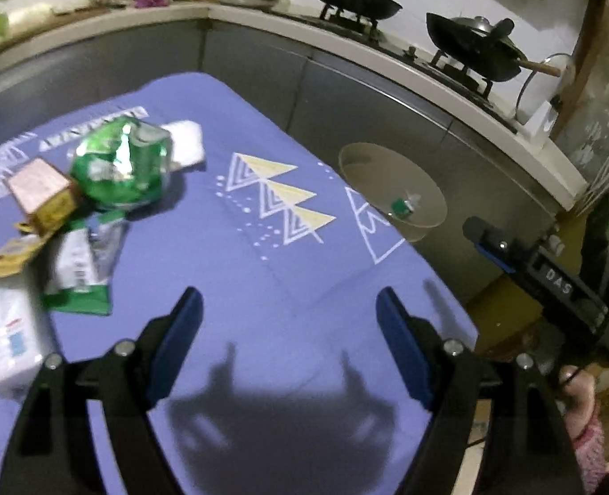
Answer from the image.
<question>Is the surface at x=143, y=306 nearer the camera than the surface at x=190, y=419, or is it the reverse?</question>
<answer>The surface at x=190, y=419</answer>
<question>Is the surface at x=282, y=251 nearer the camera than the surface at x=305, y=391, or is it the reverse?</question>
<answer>The surface at x=305, y=391</answer>
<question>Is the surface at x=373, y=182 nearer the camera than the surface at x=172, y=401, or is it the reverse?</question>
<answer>The surface at x=172, y=401</answer>
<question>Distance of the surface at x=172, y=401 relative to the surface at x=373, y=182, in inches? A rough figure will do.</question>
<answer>20 inches</answer>
